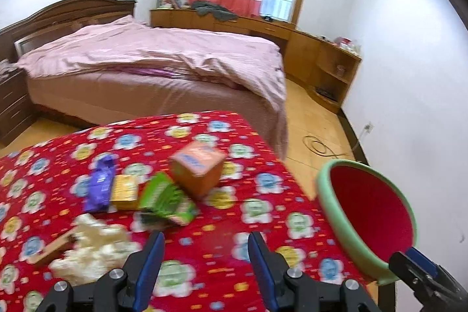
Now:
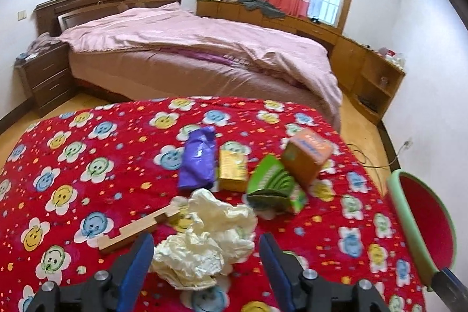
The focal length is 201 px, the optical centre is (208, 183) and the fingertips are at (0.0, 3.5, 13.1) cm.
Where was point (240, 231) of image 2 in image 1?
[114, 245]
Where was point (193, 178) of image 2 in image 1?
[92, 203]
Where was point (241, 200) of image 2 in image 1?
[132, 218]
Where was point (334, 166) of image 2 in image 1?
[242, 171]
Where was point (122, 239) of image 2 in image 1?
[45, 256]
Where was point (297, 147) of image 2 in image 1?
[179, 162]
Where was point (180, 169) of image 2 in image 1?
[86, 196]
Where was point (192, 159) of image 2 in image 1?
[92, 187]
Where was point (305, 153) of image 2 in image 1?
[186, 168]
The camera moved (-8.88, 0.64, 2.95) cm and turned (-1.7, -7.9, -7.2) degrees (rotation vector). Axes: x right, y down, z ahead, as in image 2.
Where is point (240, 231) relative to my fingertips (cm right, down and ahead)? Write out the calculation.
Match in image 1: (114, 245)
Lens distortion: too large to triangulate
Depth by eye ≈ 13.8 cm
Right of the camera = (x − centre x) × depth ÷ focal length = (240 − 208) × 13.8 ÷ 201 = 2.2 cm
Down from the camera = (y − centre y) × depth ÷ focal length = (231 − 183) × 13.8 ÷ 201 = 3.3 cm
From the fingertips = (right, down, depth) − fingertips = (2.2, 3.3, 13.8) − (0.0, 3.5, 13.1) = (2.2, -0.2, 0.7) cm
Between the fingers? maybe
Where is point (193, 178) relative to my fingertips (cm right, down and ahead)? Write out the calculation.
Match in image 1: (92, 203)
Lens distortion: too large to triangulate
Depth by eye ≈ 18.5 cm
Right of the camera = (x − centre x) × depth ÷ focal length = (193 − 208) × 18.5 ÷ 201 = -1.4 cm
Down from the camera = (y − centre y) × depth ÷ focal length = (178 − 183) × 18.5 ÷ 201 = -0.5 cm
From the fingertips = (right, down, depth) − fingertips = (-1.4, -0.5, 18.5) − (0.0, 3.5, 13.1) = (-1.4, -4.0, 5.4) cm
Between the fingers? no
